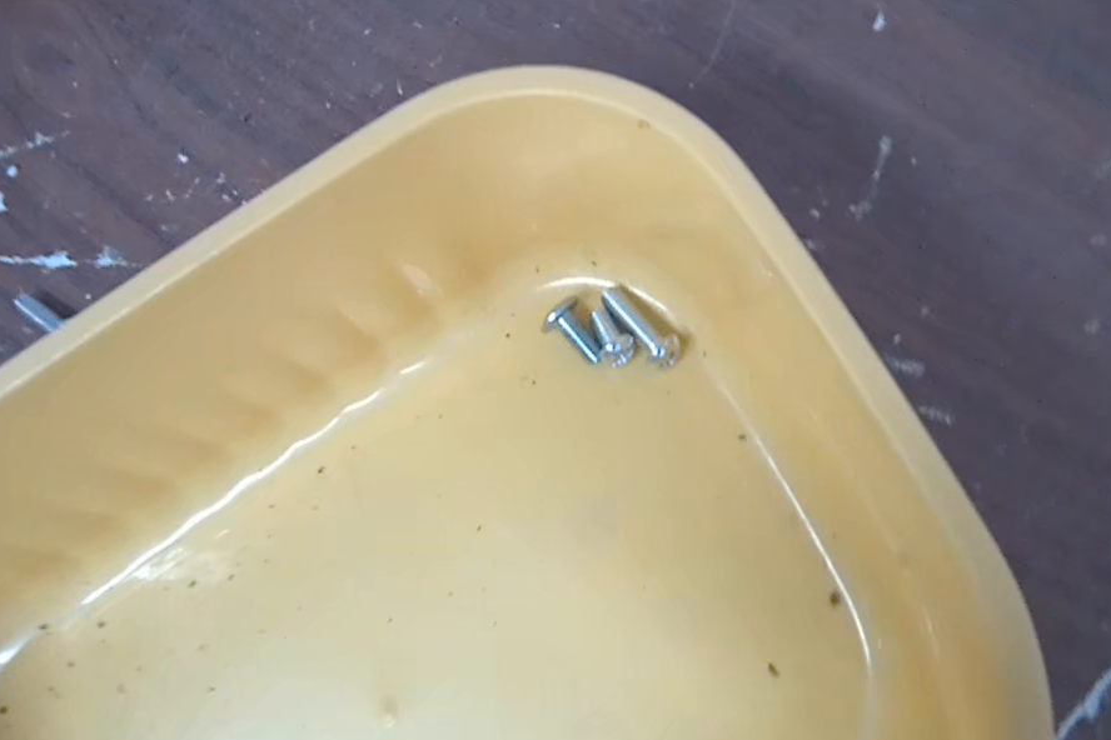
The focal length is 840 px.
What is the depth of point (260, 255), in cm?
16.3
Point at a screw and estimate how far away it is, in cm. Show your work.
Position in the image: (621, 300)
Opposite edges: (607, 290), (676, 359)
Span in pixels = √((676 - 607)² + (359 - 290)²) = 98 px
Real span ≈ 2.4 cm
Distance from the camera = focal length · real span / span in pixels = 840 · 2.4 / 98 = 20.6 cm
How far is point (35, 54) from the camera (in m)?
0.250
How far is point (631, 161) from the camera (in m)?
0.165
